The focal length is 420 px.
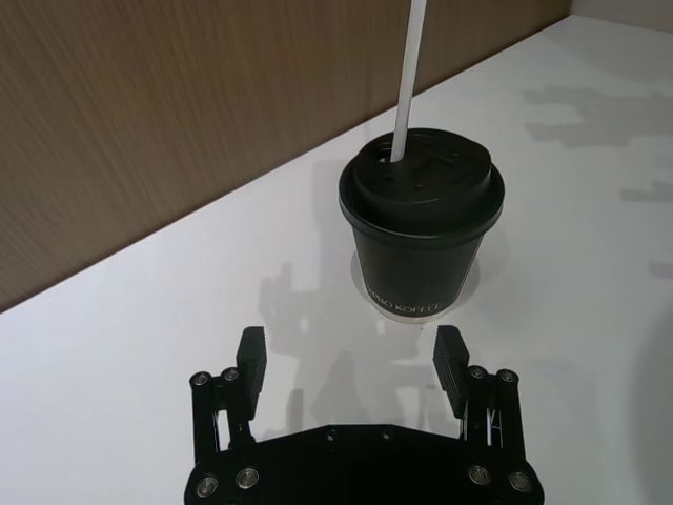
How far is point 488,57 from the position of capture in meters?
0.56

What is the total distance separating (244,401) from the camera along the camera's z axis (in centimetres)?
13.0

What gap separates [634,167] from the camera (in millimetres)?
378

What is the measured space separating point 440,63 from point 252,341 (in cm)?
46.7

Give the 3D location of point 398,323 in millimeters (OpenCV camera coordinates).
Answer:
(43, 46, 288)

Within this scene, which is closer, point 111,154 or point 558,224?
point 111,154

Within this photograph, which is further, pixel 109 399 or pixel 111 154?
pixel 111 154

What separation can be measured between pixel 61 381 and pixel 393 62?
0.42 metres

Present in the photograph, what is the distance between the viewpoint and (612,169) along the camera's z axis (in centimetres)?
37.9

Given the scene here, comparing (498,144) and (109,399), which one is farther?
(498,144)

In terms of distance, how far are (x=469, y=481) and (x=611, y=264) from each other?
0.28 meters

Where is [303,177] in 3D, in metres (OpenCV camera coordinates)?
(-0.033, -0.079, 0.409)

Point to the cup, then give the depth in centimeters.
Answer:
(421, 226), 20.7 centimeters

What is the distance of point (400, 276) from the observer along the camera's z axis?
0.24m

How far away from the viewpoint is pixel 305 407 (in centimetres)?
25.4

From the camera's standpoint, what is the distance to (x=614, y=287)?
290 mm

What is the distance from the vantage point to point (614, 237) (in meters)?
0.32

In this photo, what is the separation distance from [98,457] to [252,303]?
0.13m
